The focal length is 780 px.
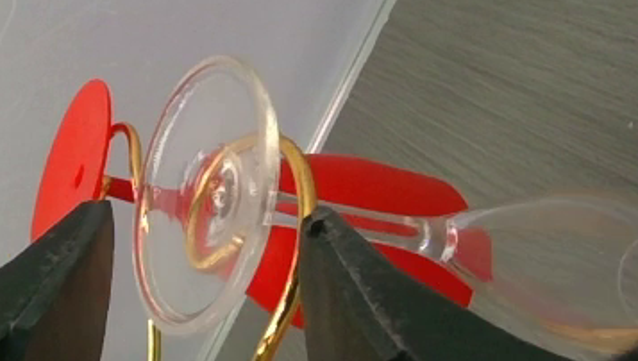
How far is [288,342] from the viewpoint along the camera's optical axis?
0.701 metres

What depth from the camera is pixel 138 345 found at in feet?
2.771

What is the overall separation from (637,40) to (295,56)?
1.168ft

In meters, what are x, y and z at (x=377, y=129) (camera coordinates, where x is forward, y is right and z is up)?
(0.679, 0.049, 0.045)

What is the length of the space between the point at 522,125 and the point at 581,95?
46mm

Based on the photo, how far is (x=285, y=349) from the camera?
2.315ft

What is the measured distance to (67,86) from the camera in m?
0.680

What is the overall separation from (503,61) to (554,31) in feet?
0.147

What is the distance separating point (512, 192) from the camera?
1.826 feet

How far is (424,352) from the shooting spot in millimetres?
78

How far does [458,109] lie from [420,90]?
0.049 m

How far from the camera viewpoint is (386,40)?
0.700 m

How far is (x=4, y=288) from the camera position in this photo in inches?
3.66

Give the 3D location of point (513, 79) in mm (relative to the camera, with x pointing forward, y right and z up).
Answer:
(580, 139, 74)

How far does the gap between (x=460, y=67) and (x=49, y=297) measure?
1.837 ft

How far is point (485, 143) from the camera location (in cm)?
58.5

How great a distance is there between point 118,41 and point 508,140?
1.147 feet

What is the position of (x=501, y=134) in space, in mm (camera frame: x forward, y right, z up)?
(575, 129, 34)
